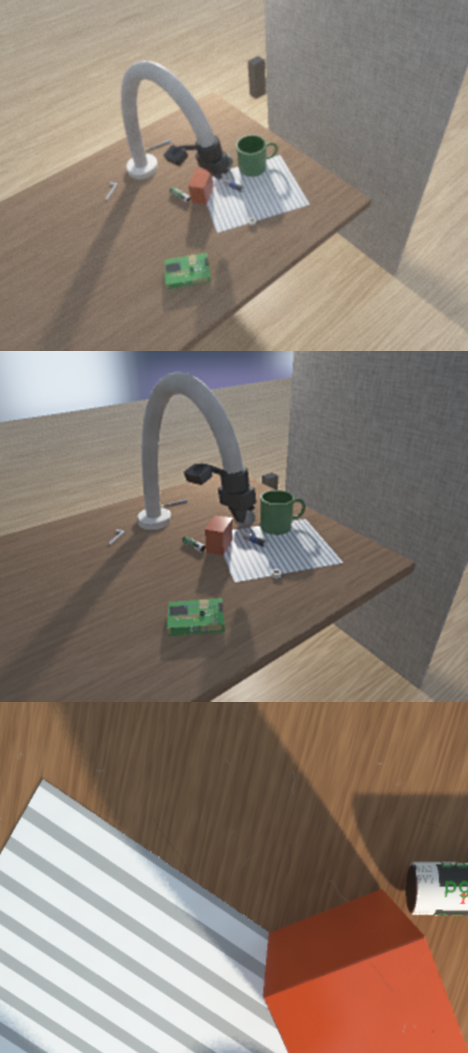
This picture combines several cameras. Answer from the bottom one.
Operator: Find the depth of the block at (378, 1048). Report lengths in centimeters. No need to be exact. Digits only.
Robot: 15
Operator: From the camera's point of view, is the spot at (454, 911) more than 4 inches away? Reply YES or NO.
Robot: YES
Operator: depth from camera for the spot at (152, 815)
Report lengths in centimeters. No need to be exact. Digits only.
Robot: 22
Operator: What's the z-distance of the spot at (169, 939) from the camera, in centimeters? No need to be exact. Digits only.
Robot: 22
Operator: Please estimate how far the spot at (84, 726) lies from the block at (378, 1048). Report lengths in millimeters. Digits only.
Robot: 148
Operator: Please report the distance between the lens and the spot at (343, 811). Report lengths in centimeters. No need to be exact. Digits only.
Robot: 21
